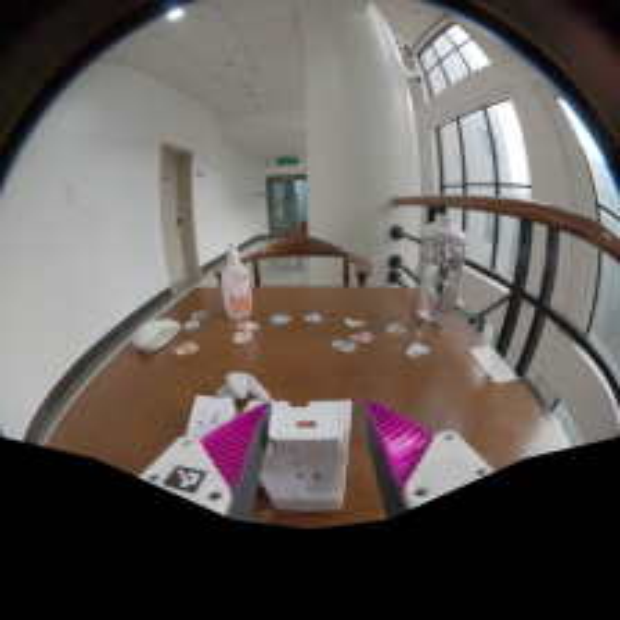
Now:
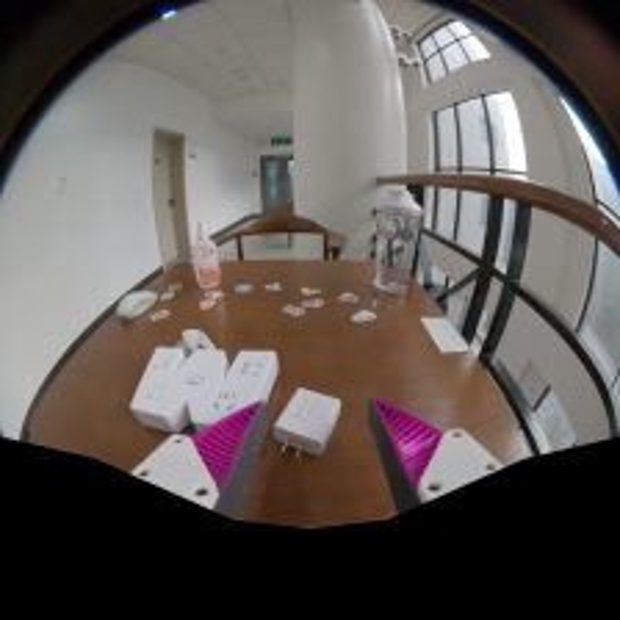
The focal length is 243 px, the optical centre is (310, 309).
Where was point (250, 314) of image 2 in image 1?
[296, 350]
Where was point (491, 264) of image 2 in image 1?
[523, 288]
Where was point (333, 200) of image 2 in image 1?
[349, 222]
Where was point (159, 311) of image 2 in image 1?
[184, 344]
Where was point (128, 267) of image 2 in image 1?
[135, 286]
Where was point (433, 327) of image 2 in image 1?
[482, 358]
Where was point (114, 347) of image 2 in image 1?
[135, 386]
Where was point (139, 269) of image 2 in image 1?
[147, 289]
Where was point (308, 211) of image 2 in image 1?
[324, 234]
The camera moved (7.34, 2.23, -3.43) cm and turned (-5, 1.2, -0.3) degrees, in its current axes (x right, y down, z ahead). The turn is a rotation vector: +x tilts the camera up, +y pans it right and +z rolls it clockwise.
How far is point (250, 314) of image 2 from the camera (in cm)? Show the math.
Same point in image 1: (296, 350)
Lens distortion: small
Corrected for the turn = (296, 350) rotated by (5, -1.2, 0.3) degrees = (291, 328)
Disparity in x = 291 - 250 = 41 px
Pixels from centre = 291 - 310 = -19 px
Depth = (focal length · move right - pixels from centre · move ahead) / disparity = (243 · 7.34 - (-19) · (-3.43)) / 41 = (1783.62 - 65.17) / 41 = 1718.45 / 41 = 41.9 cm
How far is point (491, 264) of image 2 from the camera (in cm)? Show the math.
Same point in image 1: (523, 288)
Lens distortion: too large to triangulate
Estimated depth ≈ 43.2 cm
